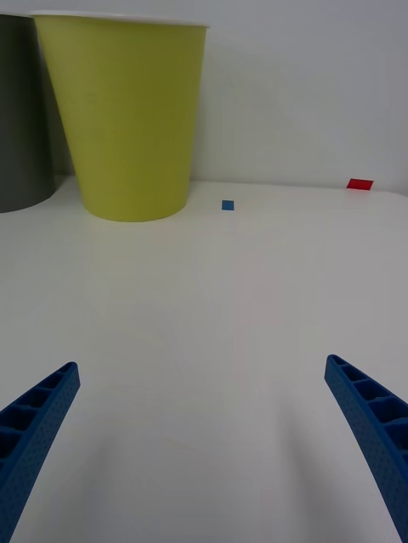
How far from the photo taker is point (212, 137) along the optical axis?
1.849 ft

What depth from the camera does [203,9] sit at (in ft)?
1.522

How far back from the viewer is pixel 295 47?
48.6 cm

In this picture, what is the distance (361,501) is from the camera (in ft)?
0.610

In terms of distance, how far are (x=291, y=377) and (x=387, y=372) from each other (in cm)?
7.9

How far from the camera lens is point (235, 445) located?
0.210 meters

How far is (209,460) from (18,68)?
47.0 centimetres

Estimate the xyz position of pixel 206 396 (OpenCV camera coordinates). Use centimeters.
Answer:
(0.4, 8.8, 23.9)

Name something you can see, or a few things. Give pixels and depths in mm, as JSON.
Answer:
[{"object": "gray bin", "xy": [20, 120], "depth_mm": 425}]

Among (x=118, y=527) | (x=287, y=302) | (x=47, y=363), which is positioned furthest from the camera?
(x=287, y=302)

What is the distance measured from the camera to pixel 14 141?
43.0 centimetres

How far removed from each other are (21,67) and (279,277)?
1.308 ft

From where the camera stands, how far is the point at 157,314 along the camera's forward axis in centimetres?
30.8

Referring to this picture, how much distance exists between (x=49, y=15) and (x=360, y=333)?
0.421 m

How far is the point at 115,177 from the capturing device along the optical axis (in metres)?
0.420

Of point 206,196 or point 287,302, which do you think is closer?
point 287,302

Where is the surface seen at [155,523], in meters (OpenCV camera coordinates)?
(-0.024, 0.132, 0.173)

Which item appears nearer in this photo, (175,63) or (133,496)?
(133,496)
